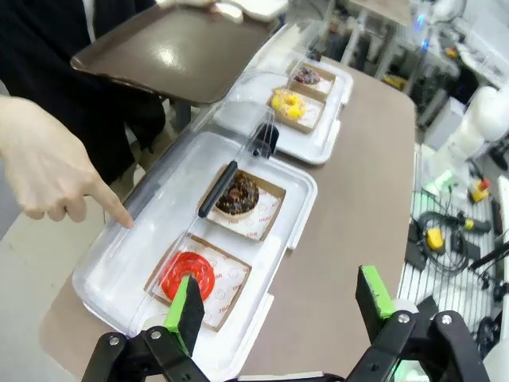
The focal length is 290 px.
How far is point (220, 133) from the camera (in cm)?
65.9
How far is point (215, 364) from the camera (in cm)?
40.8
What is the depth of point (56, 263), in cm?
124.4
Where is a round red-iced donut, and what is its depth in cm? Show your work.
Position in the image: (189, 263)
Edges: (161, 276), (214, 276)
Size in pixels = 214 - 161 = 53 px
Real size ~ 9.0 cm
Distance = focal length * real size / size in pixels = 290 * 9.0 / 53 = 49.2 cm
